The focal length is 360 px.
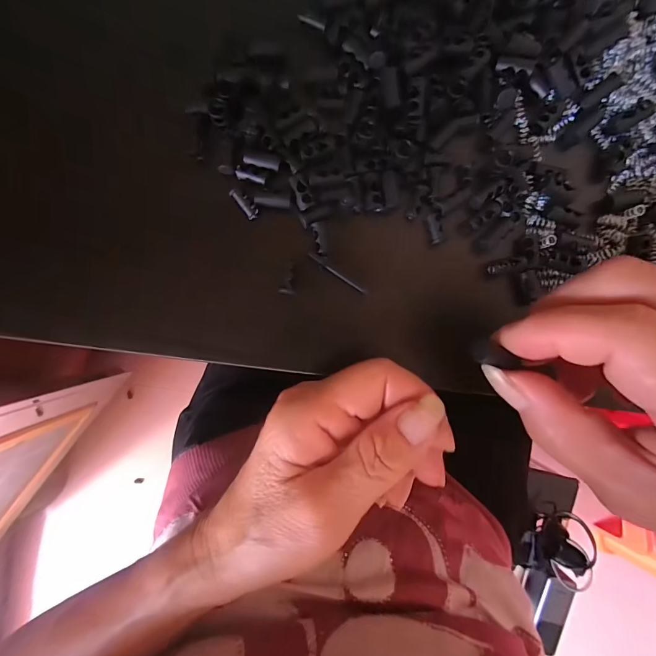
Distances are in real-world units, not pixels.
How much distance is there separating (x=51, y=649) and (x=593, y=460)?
0.268 m

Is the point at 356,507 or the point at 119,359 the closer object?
the point at 356,507

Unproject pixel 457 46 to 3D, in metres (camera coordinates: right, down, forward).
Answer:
(0.064, -0.139, 0.177)

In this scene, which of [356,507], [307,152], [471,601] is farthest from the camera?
[471,601]

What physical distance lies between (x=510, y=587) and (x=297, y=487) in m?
0.258

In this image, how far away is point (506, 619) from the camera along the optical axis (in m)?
0.268

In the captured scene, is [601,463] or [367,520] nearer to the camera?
[601,463]

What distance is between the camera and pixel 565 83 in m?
0.186

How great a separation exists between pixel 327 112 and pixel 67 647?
11.87 inches

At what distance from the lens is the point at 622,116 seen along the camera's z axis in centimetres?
18.9

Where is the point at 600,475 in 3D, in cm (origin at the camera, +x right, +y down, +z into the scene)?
(9.3, 5.0, 12.2)

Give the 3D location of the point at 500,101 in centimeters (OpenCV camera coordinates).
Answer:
(8.7, -11.5, 18.2)

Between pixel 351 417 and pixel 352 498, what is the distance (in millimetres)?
30

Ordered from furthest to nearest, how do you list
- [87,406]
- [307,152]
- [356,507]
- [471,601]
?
[87,406] → [471,601] → [307,152] → [356,507]

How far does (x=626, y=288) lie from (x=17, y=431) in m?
0.724

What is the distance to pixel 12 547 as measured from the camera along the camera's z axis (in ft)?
3.096

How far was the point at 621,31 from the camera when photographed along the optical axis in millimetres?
179

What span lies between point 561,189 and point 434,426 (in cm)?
14.1

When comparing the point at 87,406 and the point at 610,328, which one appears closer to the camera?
the point at 610,328

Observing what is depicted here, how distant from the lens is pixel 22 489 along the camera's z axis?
719 mm

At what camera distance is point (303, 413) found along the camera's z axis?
5.61 inches

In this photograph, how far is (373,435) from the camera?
140mm

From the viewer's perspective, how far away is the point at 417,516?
0.285 metres
